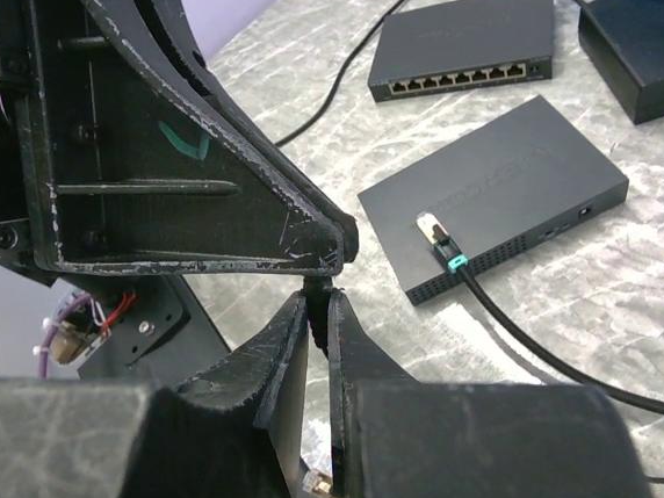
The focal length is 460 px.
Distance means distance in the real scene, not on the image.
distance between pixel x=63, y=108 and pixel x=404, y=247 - 23.6 cm.
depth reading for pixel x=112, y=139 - 13.4 cm.
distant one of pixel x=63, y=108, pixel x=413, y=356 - Pixel x=413, y=356.
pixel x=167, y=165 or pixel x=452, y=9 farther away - Pixel x=452, y=9.
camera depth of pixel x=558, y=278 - 29.4 cm.
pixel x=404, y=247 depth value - 32.1 cm.
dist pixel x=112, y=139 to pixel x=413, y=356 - 23.4 cm.
